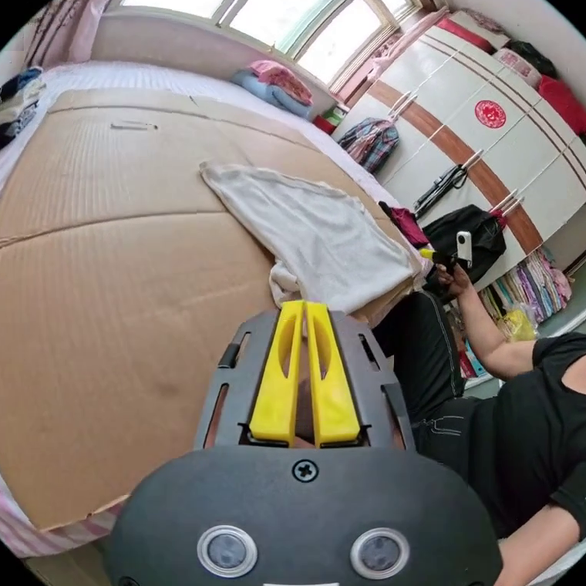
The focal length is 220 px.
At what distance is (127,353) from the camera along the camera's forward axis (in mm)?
227

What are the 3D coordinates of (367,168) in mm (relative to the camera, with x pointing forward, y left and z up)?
(3121, -1214, 2067)

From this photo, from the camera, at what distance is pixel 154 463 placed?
173 mm

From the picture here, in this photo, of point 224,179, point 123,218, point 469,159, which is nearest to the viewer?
point 123,218

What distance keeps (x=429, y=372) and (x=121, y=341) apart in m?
1.102

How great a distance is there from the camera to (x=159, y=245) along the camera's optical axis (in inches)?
13.33

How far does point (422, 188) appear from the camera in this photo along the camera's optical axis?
112.18 inches

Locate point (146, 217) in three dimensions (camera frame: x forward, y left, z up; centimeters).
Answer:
(35.2, 28.4, 15.0)

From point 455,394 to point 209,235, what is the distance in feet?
3.871

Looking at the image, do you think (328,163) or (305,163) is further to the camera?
(328,163)

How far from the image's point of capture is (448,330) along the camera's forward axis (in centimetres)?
90.4

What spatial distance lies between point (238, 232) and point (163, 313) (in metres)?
0.260

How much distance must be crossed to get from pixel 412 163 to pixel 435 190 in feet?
1.975

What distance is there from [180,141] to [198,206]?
374 millimetres

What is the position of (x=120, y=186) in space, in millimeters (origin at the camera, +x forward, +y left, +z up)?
(346, 371, 233)

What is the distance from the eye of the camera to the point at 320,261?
0.577 meters

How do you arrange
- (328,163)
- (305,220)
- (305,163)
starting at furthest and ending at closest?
(328,163) → (305,163) → (305,220)

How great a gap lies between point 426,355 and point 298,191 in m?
0.923

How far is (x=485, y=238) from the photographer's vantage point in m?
2.272

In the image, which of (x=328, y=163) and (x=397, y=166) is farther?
(x=397, y=166)

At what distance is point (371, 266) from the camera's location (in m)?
0.766

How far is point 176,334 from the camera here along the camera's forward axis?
0.284 meters

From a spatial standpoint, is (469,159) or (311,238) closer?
(311,238)
